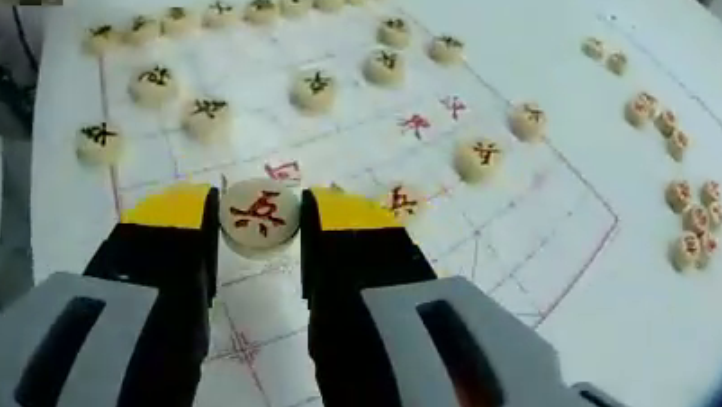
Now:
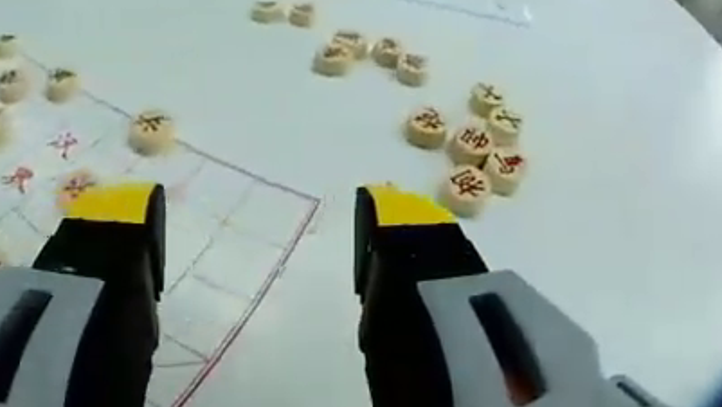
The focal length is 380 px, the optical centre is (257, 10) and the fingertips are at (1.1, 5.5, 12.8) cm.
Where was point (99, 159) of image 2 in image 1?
[488, 131]
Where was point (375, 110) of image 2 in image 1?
[653, 167]
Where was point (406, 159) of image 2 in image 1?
[662, 212]
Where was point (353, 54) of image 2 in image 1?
[648, 114]
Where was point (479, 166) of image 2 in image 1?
[697, 237]
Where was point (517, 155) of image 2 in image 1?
[715, 241]
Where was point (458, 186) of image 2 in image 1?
[686, 245]
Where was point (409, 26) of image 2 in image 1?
[679, 106]
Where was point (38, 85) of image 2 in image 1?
[418, 41]
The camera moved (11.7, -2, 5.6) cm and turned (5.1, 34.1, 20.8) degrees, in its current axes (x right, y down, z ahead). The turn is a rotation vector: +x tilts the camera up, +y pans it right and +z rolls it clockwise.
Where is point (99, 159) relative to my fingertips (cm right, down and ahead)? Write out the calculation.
Same point in image 1: (488, 131)
Lens distortion: too large to triangulate
Depth by eye ~ 18.4 cm
Right of the camera ~ -8.6 cm
Down from the camera ~ 8.2 cm
Offset = (right, down, depth) - fingertips = (-8.6, 8.2, 18.4) - (1.1, 5.5, 12.8) = (-9.7, 2.7, 5.6) cm
Between the fingers? no
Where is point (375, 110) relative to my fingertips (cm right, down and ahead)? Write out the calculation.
Same point in image 1: (653, 167)
Lens distortion: too large to triangulate
Depth by eye ~ 22.5 cm
Right of the camera ~ 7.4 cm
Down from the camera ~ 6.3 cm
Offset = (right, down, depth) - fingertips = (7.4, 6.3, 22.5) - (1.1, 5.5, 12.8) = (6.3, 0.8, 9.7) cm
Between the fingers? no
